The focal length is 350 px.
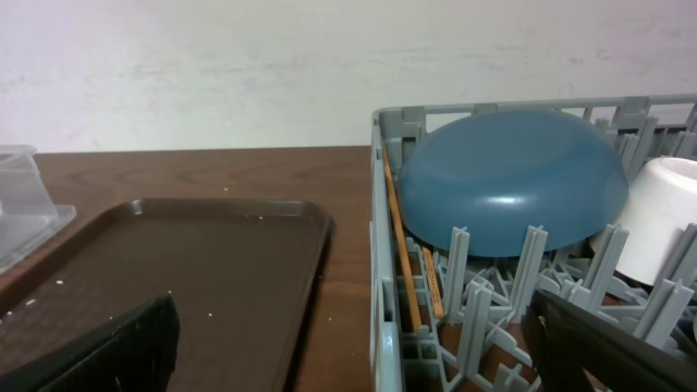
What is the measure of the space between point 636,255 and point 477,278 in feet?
0.40

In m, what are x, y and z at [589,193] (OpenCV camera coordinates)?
(0.180, -0.001, 0.257)

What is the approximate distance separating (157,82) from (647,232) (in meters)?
0.68

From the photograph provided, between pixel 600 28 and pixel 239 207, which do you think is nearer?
pixel 239 207

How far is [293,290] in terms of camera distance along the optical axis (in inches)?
12.99

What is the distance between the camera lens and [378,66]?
0.55 meters

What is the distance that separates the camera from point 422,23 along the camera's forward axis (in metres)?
0.52

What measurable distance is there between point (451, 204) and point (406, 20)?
350 millimetres

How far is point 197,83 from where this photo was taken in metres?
0.59

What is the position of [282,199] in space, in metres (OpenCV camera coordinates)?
(-0.084, 0.007, 0.475)

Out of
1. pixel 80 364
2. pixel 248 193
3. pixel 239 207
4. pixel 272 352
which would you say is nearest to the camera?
pixel 80 364

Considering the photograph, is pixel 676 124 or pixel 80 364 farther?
pixel 676 124

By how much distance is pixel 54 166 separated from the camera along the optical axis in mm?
631

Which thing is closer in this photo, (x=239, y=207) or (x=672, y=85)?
(x=239, y=207)

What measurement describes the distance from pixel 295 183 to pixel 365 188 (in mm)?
103

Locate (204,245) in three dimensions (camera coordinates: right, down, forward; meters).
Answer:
(-0.159, 0.058, 0.398)

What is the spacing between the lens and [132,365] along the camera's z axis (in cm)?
7.8

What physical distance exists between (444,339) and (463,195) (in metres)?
0.11

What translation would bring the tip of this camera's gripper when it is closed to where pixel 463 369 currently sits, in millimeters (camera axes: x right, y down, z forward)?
(79, 81, 138)

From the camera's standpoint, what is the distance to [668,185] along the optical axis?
0.831 feet

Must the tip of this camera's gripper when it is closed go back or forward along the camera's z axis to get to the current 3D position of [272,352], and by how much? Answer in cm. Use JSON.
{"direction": "forward", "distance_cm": 17.9}

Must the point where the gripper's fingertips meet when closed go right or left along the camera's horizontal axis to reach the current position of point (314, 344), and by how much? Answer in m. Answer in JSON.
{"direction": "left", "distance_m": 0.024}

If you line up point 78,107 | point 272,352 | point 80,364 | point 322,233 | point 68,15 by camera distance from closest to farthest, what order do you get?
point 80,364, point 272,352, point 322,233, point 68,15, point 78,107

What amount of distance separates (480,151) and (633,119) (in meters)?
0.30

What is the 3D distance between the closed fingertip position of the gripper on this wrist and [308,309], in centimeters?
22.8

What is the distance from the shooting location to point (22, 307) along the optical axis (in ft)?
1.09

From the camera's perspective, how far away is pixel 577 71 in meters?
0.53
